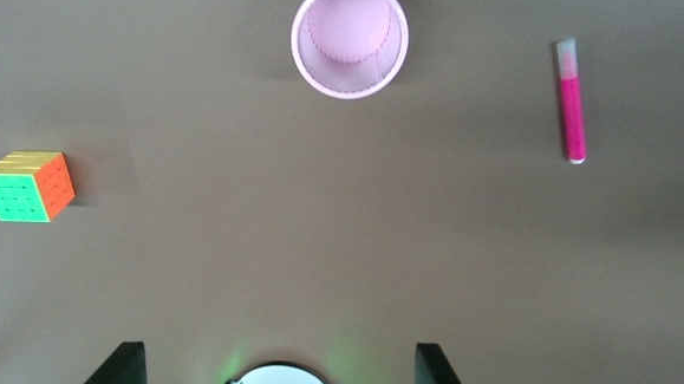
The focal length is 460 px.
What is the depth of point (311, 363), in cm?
68.0
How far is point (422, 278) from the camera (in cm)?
58.4
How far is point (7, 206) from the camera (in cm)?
50.1
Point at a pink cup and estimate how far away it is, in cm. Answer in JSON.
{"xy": [351, 36], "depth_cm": 43.8}
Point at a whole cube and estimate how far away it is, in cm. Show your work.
Position in the image: (28, 184)
Edge pixels: (27, 151), (27, 222)
Size in pixels = 222 - 151 = 71 px
Physical size ≈ 8.1 cm
Depth = focal length · physical size / size in pixels = 460 · 8.1 / 71 = 52.5 cm
